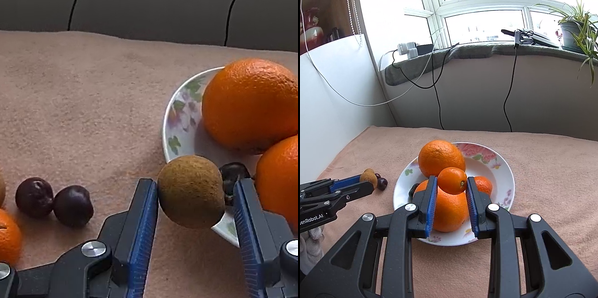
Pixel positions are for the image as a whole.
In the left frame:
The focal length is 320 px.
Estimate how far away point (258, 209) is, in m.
0.098
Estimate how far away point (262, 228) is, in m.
0.088
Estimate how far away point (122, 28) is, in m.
0.457
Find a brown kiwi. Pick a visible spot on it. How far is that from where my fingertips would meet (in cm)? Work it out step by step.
Where the fingertips would meet: at (194, 188), depth: about 13.1 cm
Brown kiwi: at (192, 191), depth: about 11.3 cm
Ahead = object depth - fingertip depth = 11.3 - 13.1 = -1.8 cm
Right of the fingertips: about -0.1 cm
Down from the fingertips: about -0.3 cm
Distance = sqrt(ahead^2 + right^2 + down^2) = sqrt((-1.8)^2 + (-0.1)^2 + (-0.3)^2) = 1.8 cm
